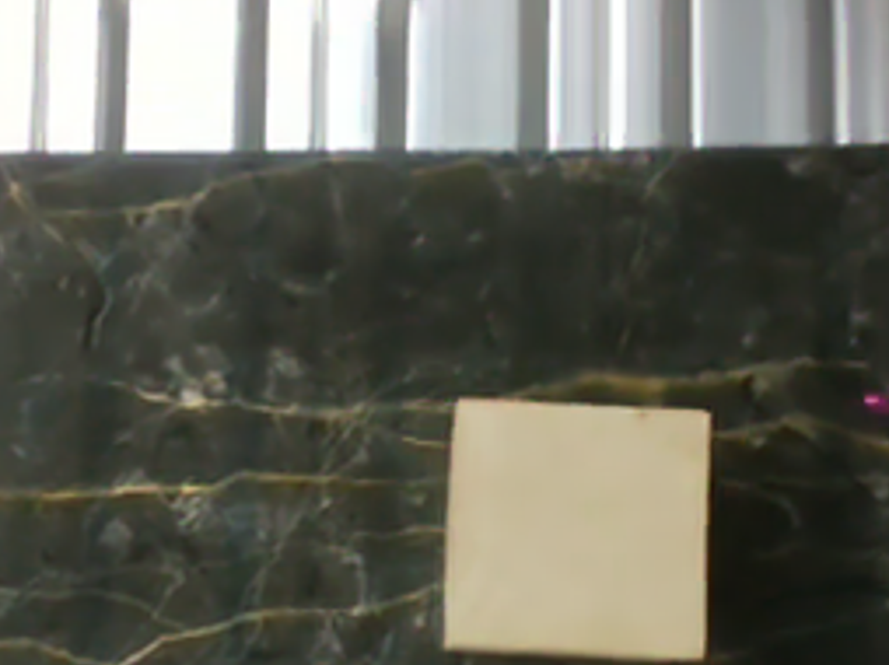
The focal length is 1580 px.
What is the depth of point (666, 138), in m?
0.44
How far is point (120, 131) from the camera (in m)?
0.45
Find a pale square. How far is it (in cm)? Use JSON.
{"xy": [579, 530], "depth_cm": 36.8}
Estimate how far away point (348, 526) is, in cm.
42.9
